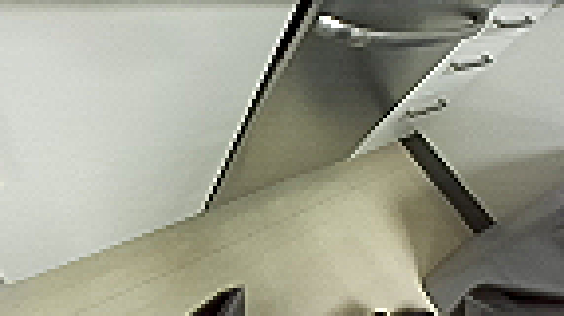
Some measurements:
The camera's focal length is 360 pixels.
**What's the range from the camera to the floor at (285, 250)? Roughly is fine.**
47 inches.

**Say the depth of point (242, 61). Roughly is fine.**
23 inches.

**what is distance between the floor at (285, 250) and point (218, 187)
Roughly is fine.**
15 inches.

**In terms of distance from the camera, by what margin does point (218, 187) exceed point (443, 33)? Roughly is fine.**
11 inches.

